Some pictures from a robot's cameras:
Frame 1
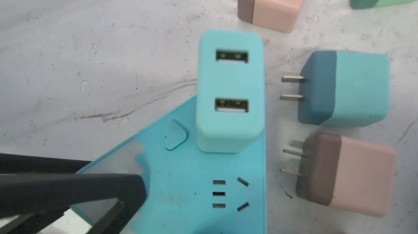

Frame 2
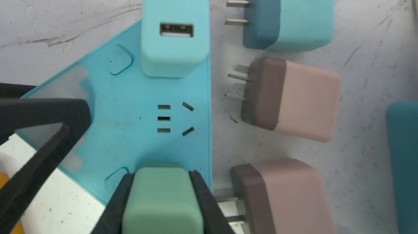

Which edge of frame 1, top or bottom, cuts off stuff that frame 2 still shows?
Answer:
bottom
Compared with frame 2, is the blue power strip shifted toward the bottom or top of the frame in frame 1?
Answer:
bottom
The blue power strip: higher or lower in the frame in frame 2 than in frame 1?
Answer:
higher
